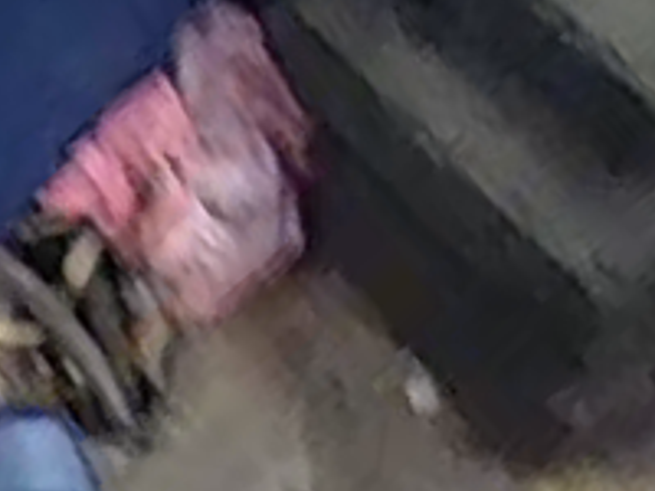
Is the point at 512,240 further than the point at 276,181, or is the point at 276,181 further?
the point at 276,181

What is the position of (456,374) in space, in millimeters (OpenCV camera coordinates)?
(60, 61, 887)

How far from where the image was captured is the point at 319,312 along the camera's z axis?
3.046 ft

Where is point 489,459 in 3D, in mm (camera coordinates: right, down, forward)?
(76, 101, 889)

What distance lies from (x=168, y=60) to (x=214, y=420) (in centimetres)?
17.1

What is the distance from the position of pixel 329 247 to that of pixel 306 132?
63 millimetres

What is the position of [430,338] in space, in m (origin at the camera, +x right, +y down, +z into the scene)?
(0.048, 0.044, 0.884)

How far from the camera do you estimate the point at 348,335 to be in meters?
0.920

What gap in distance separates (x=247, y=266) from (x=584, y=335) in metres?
0.189

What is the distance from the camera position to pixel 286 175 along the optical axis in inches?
34.97

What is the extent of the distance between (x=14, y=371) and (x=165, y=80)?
0.158m

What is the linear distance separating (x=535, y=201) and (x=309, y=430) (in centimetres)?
19.1

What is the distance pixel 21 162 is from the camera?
0.899m

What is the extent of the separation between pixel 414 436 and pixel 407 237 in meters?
0.113

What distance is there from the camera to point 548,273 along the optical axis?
0.765 m

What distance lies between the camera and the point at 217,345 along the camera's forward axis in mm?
899

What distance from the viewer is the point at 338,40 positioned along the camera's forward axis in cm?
79.3

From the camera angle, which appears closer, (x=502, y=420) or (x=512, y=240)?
(x=512, y=240)

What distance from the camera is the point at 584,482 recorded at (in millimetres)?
876

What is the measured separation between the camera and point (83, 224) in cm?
89.1
